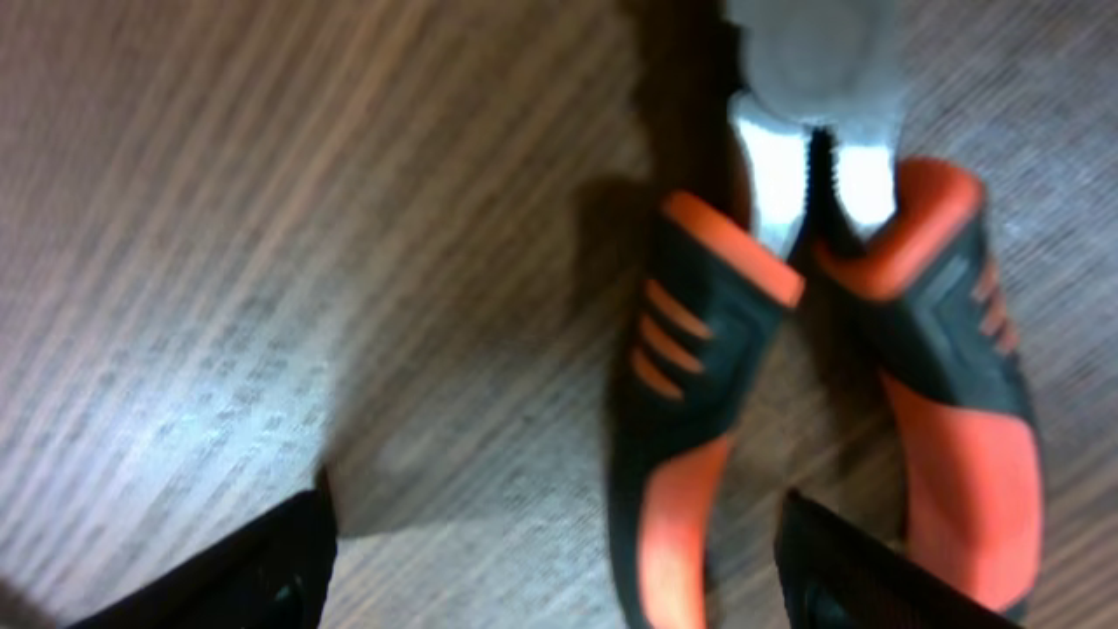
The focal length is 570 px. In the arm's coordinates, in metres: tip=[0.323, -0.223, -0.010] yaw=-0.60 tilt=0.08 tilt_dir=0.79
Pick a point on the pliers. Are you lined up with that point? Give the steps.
Pliers: at (902, 250)
Going straight down, the gripper lands at: (552, 510)
Gap right in the image ≈ 0.041 m
Gap up in the image ≈ 0.050 m
Image right, in the arm's axes = (cos(yaw), sin(yaw)) = (cos(-0.60), sin(-0.60)) = (0.825, -0.565)
Image up, in the arm's axes = (-sin(yaw), cos(yaw)) = (0.565, 0.825)
Move = gap right * image right + gap up * image up = 0.041 * (0.825, -0.565) + 0.050 * (0.565, 0.825) = (0.062, 0.018) m
Goal = tip + move = (0.323, -0.223) + (0.062, 0.018) = (0.385, -0.205) m
Distance to move = sqrt(0.062^2 + 0.018^2) = 0.065 m
Lined up (within 0.02 m)? 0.065 >= 0.02, so no
